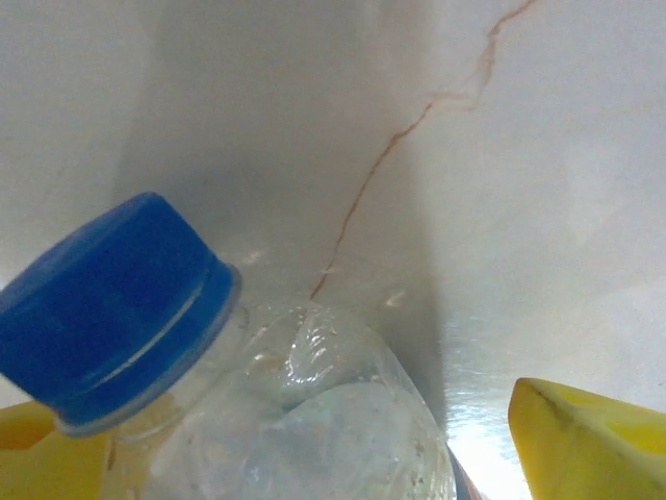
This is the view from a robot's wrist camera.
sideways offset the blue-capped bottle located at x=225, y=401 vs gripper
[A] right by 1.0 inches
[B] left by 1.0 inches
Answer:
B
